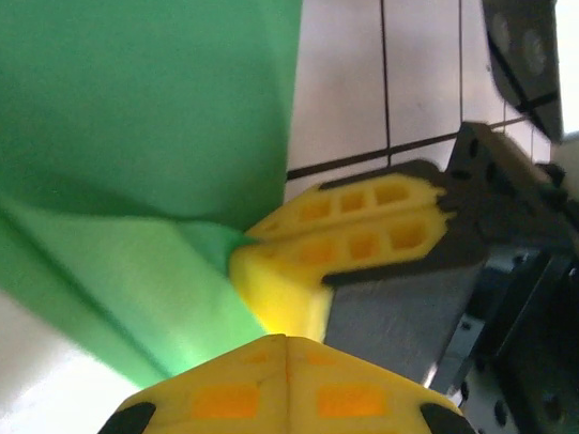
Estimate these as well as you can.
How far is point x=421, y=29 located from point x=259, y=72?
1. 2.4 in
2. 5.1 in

2

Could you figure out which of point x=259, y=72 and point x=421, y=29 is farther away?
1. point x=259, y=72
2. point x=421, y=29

2

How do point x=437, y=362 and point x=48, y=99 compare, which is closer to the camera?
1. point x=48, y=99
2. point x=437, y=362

1

